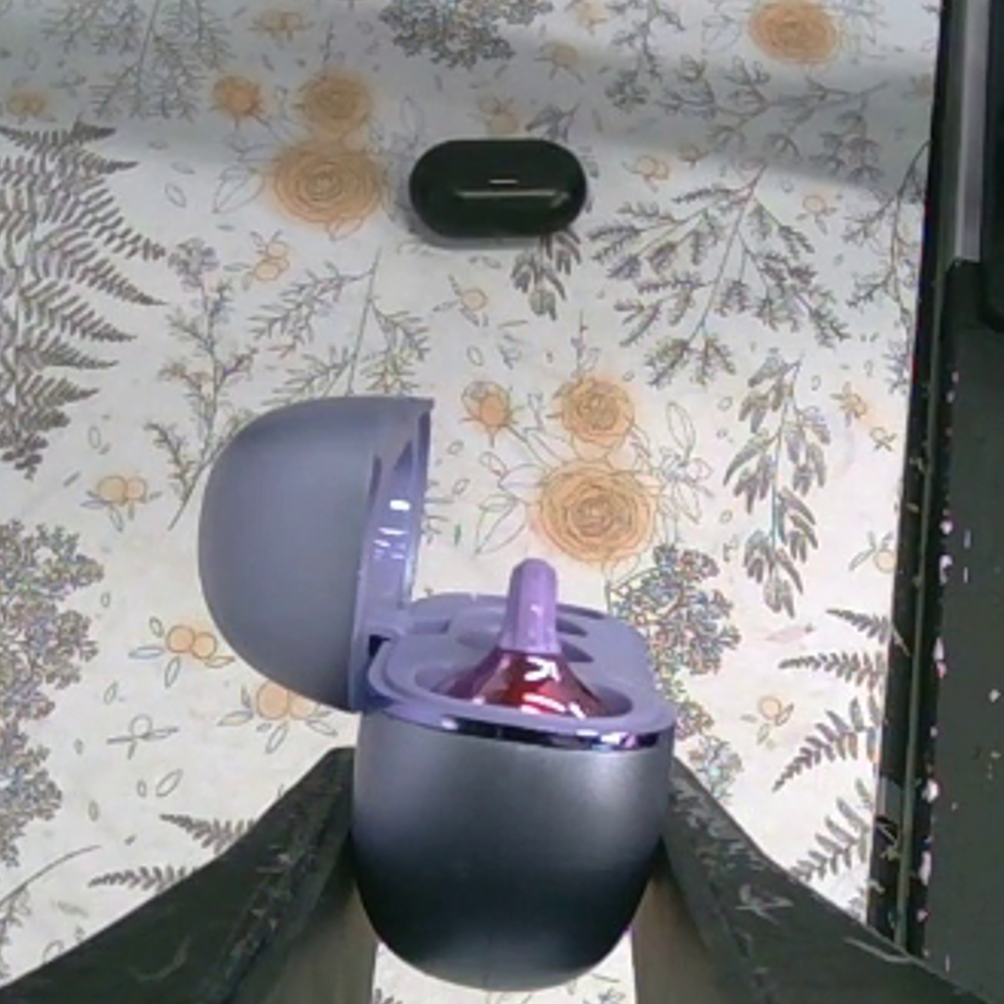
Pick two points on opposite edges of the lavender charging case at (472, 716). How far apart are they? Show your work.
Real size ≈ 5.3 cm
Edges: (310, 404), (599, 959)
Size in pixels = √((599 - 310)² + (959 - 404)²) = 626 px
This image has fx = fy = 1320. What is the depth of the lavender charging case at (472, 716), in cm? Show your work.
Distance = focal length · real size / size in pixels = 1320 · 5.3 / 626 = 11.2 cm
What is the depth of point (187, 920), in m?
0.093
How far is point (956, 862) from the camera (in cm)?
41.9
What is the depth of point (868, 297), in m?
0.511
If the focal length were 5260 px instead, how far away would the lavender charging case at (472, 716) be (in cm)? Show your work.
Distance = focal length · real size / size in pixels = 5260 · 5.3 / 626 = 44.5 cm
